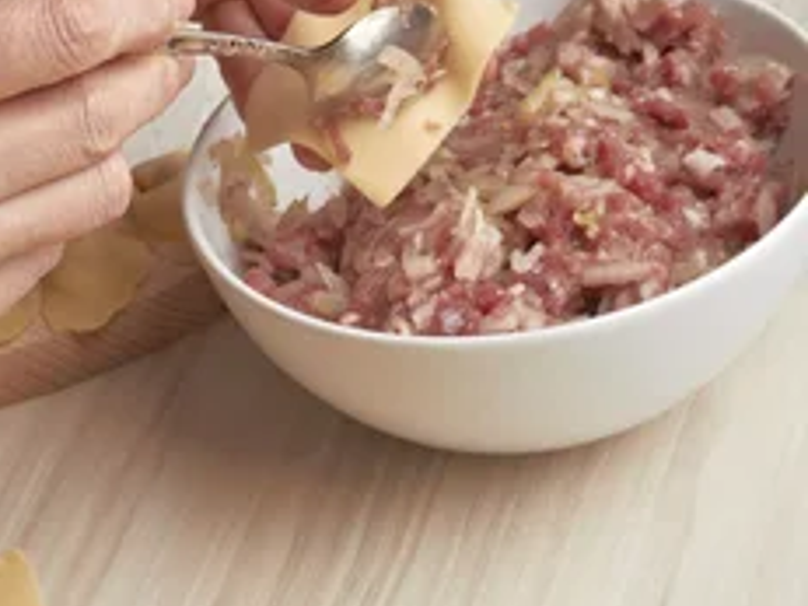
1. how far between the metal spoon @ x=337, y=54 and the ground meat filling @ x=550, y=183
5.7 centimetres.
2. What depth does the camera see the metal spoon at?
86.6 centimetres.
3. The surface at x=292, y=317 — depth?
85.8 centimetres.
